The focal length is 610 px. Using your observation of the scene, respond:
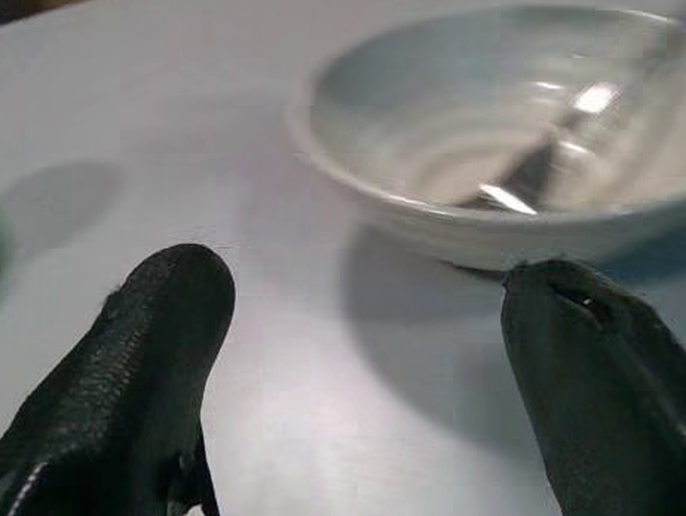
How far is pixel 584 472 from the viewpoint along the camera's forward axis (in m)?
0.078

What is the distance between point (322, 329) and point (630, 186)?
0.136 metres

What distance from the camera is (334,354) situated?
238mm

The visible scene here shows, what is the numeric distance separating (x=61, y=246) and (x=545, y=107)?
0.249m

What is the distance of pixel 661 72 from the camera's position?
0.811ft

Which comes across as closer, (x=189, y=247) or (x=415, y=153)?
(x=189, y=247)

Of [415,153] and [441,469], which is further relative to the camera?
[415,153]

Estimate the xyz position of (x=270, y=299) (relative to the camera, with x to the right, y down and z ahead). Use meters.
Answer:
(-0.031, 0.018, 0.262)

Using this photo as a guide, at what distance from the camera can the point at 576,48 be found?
0.270m

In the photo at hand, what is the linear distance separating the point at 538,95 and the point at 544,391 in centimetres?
22.0

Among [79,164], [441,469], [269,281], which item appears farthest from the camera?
[79,164]

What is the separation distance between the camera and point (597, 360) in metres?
0.075

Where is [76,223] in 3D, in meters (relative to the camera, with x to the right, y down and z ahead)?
(-0.144, -0.018, 0.321)

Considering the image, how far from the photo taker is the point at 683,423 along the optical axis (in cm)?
6.3

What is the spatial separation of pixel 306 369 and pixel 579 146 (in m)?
0.151

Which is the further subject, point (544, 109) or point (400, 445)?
point (544, 109)

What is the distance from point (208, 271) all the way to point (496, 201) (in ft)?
0.630

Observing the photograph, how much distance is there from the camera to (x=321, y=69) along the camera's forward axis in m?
0.267

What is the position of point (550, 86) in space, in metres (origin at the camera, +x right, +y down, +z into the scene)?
(0.094, -0.078, 0.277)

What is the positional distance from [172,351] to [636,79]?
0.808 ft

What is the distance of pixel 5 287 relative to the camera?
0.960 ft

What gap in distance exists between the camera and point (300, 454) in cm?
20.9

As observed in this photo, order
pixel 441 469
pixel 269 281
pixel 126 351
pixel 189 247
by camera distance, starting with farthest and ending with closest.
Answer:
pixel 269 281 > pixel 441 469 > pixel 189 247 > pixel 126 351
